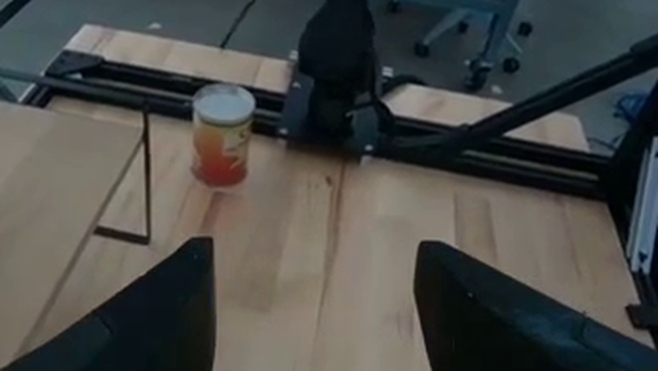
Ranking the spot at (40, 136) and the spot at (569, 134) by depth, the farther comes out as the spot at (569, 134).
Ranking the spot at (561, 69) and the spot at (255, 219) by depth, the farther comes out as the spot at (561, 69).
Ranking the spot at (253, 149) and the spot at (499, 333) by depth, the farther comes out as the spot at (253, 149).
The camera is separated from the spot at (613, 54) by 116.6 inches.
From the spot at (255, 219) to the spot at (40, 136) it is 10.1 inches.
